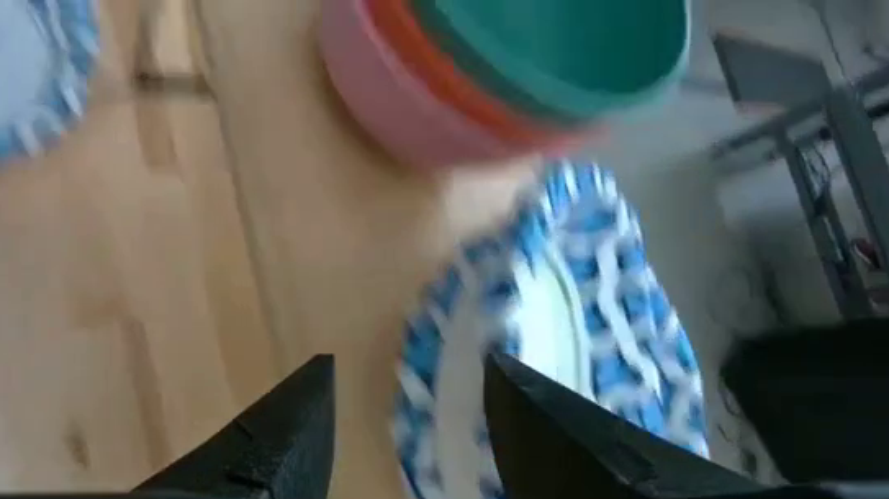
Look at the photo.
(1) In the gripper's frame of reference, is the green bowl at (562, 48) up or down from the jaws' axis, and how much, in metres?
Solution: It's 0.075 m up.
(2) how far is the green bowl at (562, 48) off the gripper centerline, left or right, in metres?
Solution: That's 0.078 m right.
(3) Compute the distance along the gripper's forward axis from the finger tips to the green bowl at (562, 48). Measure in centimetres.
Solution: Roughly 17.6 cm ahead of the tips.
